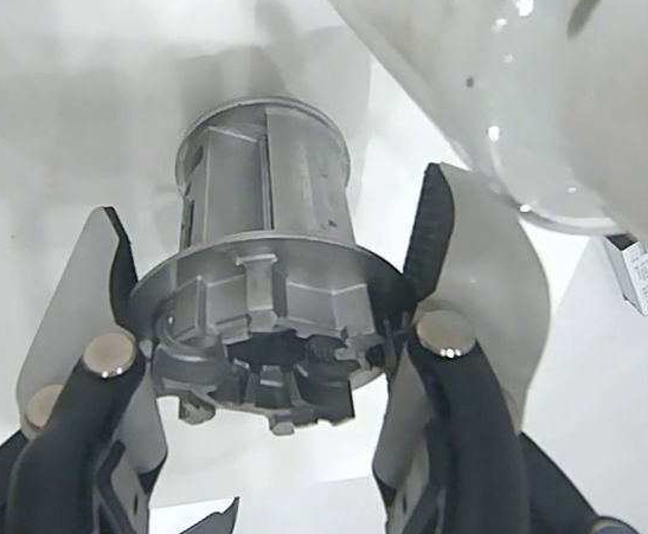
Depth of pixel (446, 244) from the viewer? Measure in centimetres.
Maybe 9.5 centimetres.
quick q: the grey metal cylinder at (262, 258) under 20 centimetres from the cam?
Yep.
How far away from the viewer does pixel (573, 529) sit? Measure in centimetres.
The depth is 7.4 centimetres.
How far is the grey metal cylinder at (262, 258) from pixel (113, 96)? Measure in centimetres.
Close to 7.4 centimetres.
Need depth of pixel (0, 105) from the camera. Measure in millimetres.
Depth: 132 millimetres.
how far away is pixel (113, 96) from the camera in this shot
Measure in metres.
Depth: 0.138 metres.
